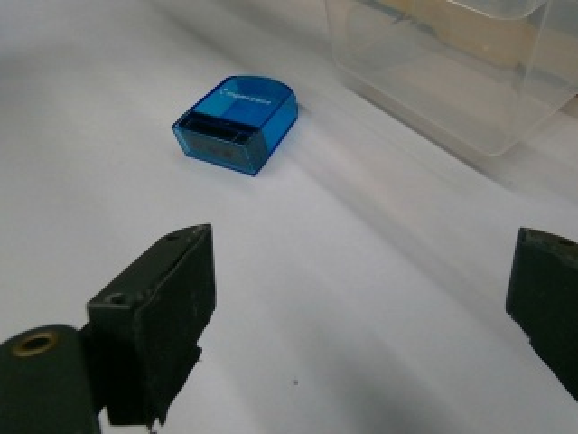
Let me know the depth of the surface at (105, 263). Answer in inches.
7.8in

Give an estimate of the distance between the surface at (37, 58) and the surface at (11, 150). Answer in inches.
4.9in

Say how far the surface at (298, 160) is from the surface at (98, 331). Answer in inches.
6.5in

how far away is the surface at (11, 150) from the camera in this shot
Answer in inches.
10.8in

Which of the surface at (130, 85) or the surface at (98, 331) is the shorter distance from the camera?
the surface at (98, 331)

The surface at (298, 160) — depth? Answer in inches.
8.5in

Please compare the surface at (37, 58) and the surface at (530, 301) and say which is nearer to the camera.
the surface at (530, 301)

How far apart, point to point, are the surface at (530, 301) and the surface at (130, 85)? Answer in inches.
11.6in

